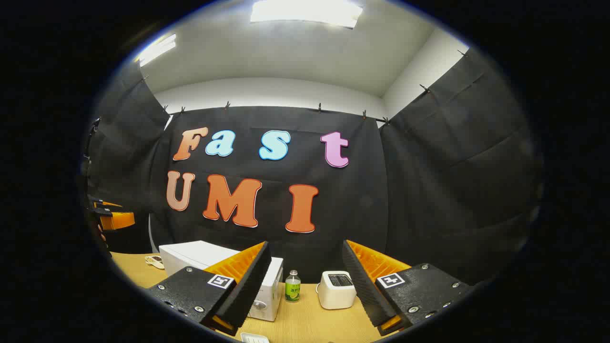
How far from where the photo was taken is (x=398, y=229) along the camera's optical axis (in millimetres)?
697

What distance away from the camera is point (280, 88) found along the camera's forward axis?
183.2 cm

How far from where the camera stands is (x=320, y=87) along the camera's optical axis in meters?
1.937

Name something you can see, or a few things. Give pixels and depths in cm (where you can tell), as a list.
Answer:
- microwave oven (196, 259): 33.1 cm
- green-labelled bottle (293, 285): 44.4 cm
- small white toaster (337, 289)

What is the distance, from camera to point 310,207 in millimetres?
804

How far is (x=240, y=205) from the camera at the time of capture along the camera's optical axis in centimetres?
76.9

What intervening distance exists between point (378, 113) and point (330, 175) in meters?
1.764

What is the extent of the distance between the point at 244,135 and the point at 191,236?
84.5 centimetres

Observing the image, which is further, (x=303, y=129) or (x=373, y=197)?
(x=303, y=129)

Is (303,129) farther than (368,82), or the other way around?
(368,82)

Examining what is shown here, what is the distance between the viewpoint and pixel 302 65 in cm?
165.8

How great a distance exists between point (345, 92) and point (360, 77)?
394 millimetres

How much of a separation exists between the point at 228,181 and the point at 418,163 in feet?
3.718

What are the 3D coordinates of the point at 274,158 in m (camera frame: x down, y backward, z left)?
(-0.112, -0.873, 0.188)

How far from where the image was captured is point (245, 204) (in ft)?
2.533

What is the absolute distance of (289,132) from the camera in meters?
0.943

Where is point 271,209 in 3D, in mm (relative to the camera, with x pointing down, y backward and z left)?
(206, -782, 185)
